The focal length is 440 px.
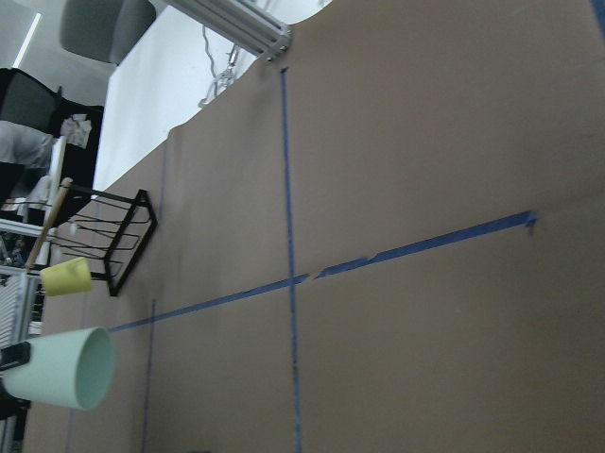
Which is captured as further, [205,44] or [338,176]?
[205,44]

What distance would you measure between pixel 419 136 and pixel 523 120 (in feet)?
0.354

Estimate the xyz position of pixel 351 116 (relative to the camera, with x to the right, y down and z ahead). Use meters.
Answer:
(0.060, -0.138, 0.556)

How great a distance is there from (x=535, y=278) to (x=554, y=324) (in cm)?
3.8

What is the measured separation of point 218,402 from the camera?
63.2 cm

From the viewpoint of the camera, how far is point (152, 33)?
5.008ft

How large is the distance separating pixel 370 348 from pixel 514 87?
0.292m

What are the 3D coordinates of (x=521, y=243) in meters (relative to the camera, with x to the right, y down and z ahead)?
(0.184, 0.016, 0.370)

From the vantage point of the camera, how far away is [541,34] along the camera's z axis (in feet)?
1.301

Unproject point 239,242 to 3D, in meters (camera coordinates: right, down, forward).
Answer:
(-0.099, 0.026, 0.678)

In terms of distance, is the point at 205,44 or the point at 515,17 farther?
the point at 205,44

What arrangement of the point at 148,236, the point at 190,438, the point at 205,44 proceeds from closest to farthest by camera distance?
the point at 190,438
the point at 148,236
the point at 205,44

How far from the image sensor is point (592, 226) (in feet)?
1.097

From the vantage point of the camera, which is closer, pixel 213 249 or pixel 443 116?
pixel 443 116

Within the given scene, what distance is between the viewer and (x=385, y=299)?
45.9 centimetres

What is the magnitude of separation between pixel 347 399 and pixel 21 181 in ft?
7.780

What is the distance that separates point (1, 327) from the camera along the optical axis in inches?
77.69

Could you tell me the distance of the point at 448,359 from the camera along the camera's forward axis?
39.4cm

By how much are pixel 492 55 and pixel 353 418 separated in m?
0.394

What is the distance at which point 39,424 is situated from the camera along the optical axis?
120.8 cm

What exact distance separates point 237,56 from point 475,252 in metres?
0.797

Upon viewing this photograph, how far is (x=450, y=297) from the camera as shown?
406 mm

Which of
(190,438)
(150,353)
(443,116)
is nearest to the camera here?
(443,116)
